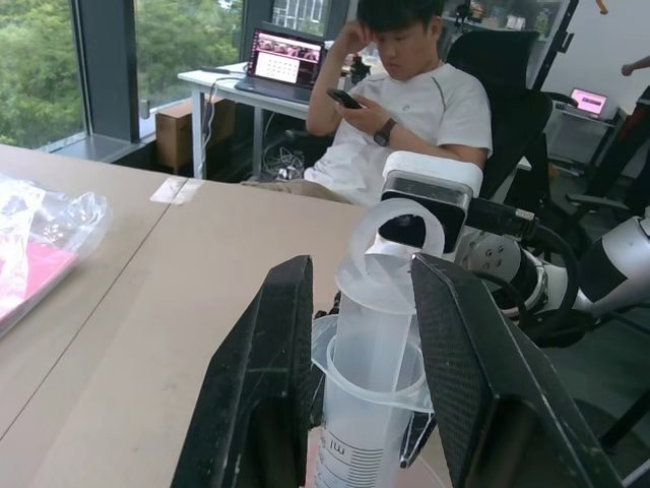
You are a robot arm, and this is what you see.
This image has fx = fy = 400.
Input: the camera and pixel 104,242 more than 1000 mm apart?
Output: no
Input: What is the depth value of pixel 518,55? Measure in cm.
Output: 100.8 cm
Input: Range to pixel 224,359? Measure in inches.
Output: 2.6 in
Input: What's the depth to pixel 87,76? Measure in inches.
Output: 52.1 in
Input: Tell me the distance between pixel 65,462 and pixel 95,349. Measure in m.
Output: 0.103 m
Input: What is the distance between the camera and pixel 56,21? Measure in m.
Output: 1.216 m
